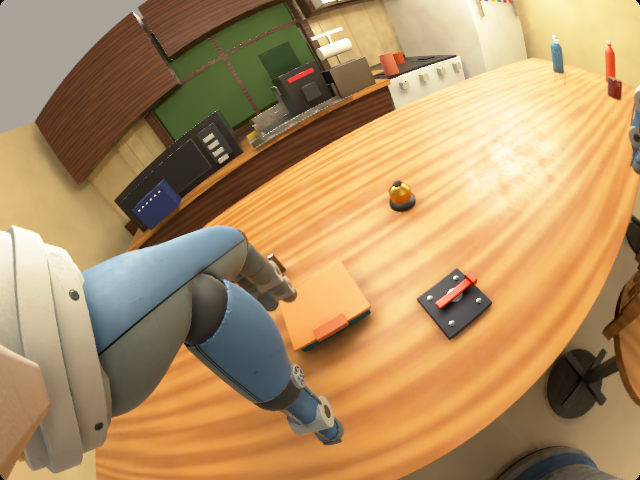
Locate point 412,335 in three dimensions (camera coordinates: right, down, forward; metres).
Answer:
(0.125, 0.129, 0.290)

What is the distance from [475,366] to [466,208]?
0.283m

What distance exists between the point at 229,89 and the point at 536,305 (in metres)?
2.352

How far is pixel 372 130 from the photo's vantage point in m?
0.793

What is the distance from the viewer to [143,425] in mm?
330

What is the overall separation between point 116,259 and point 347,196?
0.533 meters

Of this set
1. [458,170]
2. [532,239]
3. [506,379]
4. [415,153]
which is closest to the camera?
[506,379]

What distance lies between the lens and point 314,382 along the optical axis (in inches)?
11.86

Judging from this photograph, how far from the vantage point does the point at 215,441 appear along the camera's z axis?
273 millimetres

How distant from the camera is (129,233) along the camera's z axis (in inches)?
84.48

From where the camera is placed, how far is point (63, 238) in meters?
1.174

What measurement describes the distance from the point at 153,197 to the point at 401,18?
9.352ft

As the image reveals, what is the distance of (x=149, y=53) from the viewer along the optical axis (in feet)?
3.676

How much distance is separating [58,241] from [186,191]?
1.330 meters

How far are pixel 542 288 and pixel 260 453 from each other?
468 millimetres

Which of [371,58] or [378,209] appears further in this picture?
[371,58]

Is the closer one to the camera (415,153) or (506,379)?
(506,379)

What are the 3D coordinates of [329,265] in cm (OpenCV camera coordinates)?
(1.8, 4.8, 44.6)

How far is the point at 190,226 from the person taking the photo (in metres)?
1.482

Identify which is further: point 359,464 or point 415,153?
point 415,153

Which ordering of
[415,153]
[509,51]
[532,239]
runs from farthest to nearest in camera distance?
[509,51] > [415,153] > [532,239]

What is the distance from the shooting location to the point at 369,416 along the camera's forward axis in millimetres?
238

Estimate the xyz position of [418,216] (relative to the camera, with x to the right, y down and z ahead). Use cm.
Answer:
(18.8, -4.5, 42.9)
